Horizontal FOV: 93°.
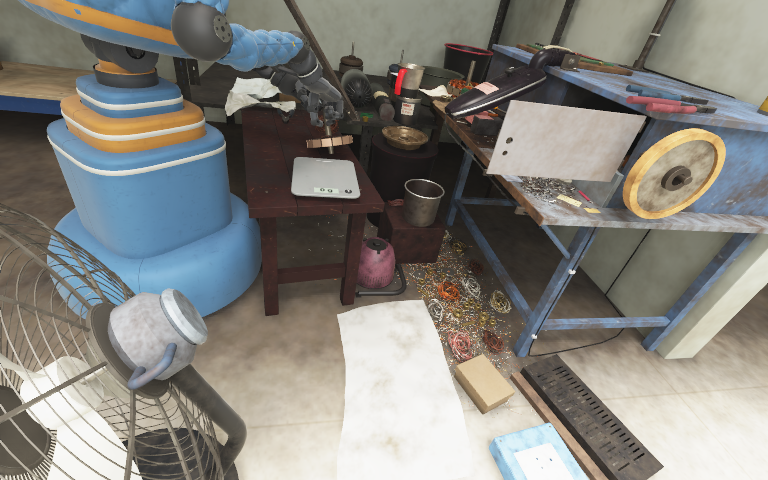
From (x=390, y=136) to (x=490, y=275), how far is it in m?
0.689

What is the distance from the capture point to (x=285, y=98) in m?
1.568

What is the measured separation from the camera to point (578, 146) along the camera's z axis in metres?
0.718

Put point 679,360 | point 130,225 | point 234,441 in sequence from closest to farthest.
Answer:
point 234,441
point 130,225
point 679,360

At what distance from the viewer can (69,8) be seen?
0.635 m

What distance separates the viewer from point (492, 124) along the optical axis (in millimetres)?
1114

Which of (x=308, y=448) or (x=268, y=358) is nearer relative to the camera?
(x=308, y=448)

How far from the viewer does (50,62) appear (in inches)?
79.53

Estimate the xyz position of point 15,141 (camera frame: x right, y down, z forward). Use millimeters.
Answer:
(-1779, -476, 1752)

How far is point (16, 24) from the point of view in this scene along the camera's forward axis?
1.902m

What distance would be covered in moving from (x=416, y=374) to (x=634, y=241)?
958mm

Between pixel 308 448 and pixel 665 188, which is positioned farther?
pixel 308 448

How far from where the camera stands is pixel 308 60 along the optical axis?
887 mm

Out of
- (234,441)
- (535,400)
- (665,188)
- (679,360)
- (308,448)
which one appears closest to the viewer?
(234,441)

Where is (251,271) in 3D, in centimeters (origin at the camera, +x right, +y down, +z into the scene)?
(-42.0, 10.0, 115.0)

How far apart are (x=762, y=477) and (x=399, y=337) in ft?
3.231

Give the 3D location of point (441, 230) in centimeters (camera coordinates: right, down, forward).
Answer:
(21.5, -3.6, 135.9)

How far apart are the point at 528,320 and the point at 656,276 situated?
0.548 metres

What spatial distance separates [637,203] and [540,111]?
0.267 metres

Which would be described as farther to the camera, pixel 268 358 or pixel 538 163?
pixel 268 358

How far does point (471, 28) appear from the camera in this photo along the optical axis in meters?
2.257

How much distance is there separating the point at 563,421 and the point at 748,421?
60.9 centimetres

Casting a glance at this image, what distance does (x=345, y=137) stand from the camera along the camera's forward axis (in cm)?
107.7
